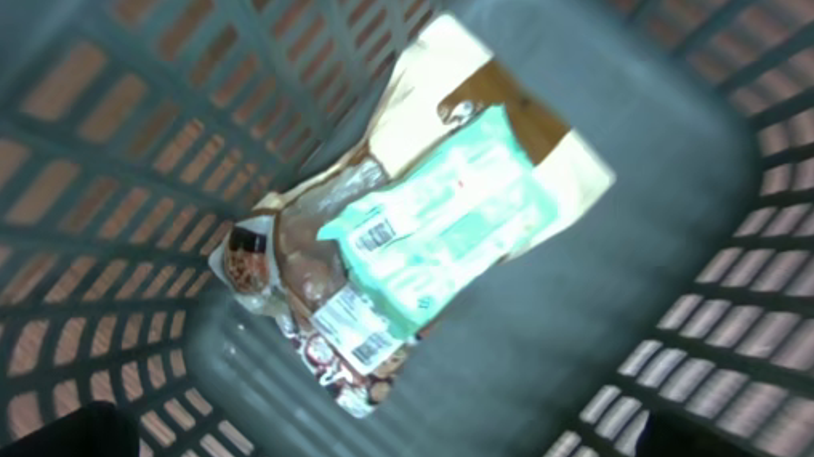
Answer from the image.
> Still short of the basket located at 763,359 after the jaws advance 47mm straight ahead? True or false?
True.
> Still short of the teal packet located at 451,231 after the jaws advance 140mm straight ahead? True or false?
True.
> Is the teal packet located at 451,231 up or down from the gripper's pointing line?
The gripper should go down.
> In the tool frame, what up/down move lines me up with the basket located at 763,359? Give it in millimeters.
Move 73mm down.
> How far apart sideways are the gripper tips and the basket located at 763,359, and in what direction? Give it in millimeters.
My estimate is 171mm to the right.
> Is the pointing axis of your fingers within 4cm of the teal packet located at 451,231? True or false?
False.
